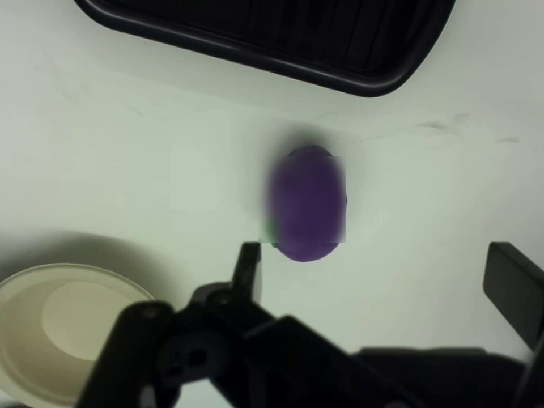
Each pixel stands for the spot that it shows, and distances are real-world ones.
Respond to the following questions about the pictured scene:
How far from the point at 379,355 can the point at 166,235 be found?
28.6cm

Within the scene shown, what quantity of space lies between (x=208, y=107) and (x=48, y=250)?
182 millimetres

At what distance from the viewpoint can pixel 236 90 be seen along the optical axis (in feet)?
1.036

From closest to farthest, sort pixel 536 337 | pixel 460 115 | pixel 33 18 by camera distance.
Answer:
pixel 536 337, pixel 33 18, pixel 460 115

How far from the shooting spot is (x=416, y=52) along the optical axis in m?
0.287

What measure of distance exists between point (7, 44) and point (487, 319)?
1.534 feet

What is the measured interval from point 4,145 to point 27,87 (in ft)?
0.163

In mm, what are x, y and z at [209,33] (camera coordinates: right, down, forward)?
(-42, -115, 284)

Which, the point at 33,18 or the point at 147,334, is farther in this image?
the point at 33,18

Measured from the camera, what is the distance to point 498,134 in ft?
1.099

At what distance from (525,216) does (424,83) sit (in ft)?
0.513

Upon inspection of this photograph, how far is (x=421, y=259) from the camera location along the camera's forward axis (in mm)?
374

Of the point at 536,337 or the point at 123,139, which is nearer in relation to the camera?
the point at 536,337

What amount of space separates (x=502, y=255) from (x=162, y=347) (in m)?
0.117

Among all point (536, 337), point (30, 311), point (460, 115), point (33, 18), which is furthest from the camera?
point (30, 311)

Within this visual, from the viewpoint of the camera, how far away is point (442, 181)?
1.141 feet

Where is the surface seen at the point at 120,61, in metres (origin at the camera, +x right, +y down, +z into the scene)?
(-0.109, -0.103, 0.306)

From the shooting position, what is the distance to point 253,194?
346 mm

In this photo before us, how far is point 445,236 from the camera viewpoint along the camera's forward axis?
36.6cm

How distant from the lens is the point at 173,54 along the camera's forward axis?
30.5 centimetres

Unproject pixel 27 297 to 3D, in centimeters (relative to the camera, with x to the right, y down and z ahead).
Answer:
(-20.4, 7.8, 35.7)

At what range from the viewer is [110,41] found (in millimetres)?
301

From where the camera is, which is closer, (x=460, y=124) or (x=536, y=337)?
(x=536, y=337)
